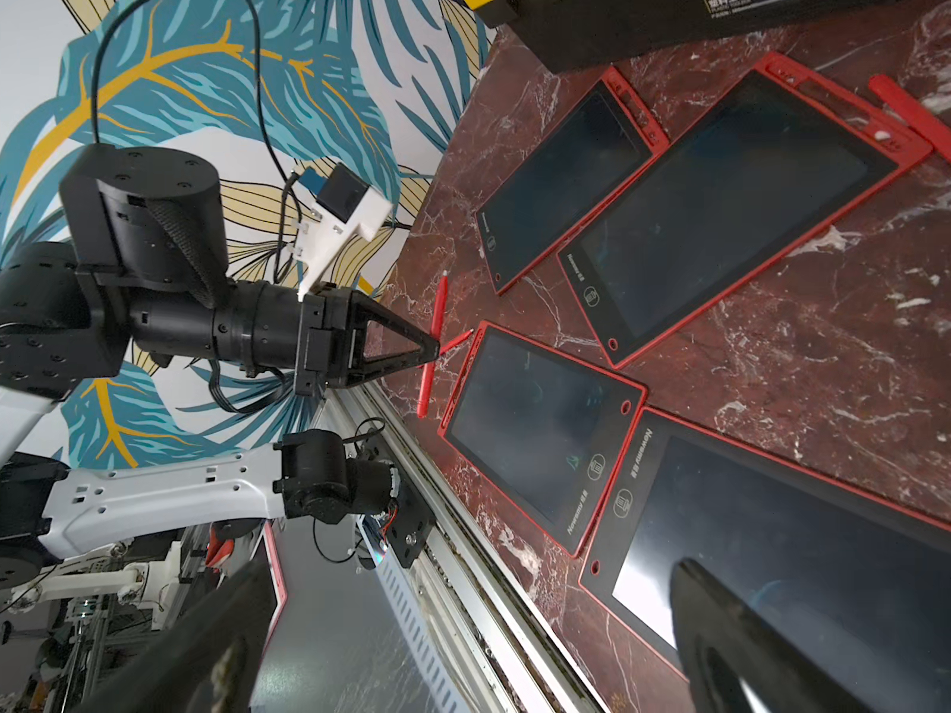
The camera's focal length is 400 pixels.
* **axial distance tip to the red-framed dark-screened writing tablet near [538, 419]:** 26.0 cm.
* **end effector centering move for the stylus near [910, 110]:** Right 26.8 cm / up 10.2 cm.
* **the red-framed dark-screened writing tablet near [538, 419] left-right offset relative to the gripper:** Right 6.7 cm.
